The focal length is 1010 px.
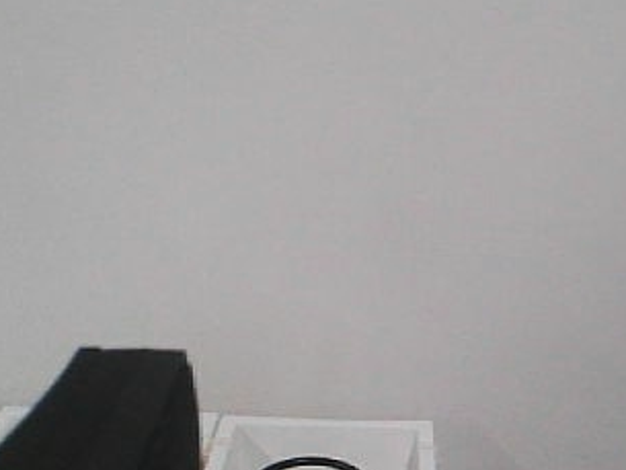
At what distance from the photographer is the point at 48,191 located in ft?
2.615

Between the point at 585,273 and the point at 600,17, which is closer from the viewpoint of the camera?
the point at 600,17

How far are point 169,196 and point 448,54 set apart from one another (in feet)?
0.776

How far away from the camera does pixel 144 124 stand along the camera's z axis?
0.772 m

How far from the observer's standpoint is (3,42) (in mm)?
762

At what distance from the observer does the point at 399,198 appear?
0.774 m

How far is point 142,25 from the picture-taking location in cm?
74.8

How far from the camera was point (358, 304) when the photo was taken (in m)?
0.806

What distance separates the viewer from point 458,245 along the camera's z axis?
78.3 cm

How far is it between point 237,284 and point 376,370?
0.131 m

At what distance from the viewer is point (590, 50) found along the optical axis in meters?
0.724

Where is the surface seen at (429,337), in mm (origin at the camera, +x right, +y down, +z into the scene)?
(92, 82, 811)

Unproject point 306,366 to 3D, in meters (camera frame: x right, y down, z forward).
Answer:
(-0.004, 0.104, 0.828)

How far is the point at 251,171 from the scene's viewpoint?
2.551 ft

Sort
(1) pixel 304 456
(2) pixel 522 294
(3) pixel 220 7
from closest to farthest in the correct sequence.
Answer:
1. (1) pixel 304 456
2. (3) pixel 220 7
3. (2) pixel 522 294

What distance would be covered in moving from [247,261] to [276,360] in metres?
0.086

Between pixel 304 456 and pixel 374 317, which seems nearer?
pixel 304 456

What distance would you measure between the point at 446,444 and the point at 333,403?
99 millimetres

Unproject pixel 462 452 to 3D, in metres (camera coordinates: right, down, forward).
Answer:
(0.123, 0.178, 0.842)

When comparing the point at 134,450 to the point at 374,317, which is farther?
the point at 374,317

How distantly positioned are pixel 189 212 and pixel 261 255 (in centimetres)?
6.3

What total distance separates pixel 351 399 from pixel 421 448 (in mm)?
112

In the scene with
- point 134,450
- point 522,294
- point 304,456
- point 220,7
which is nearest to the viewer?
point 134,450
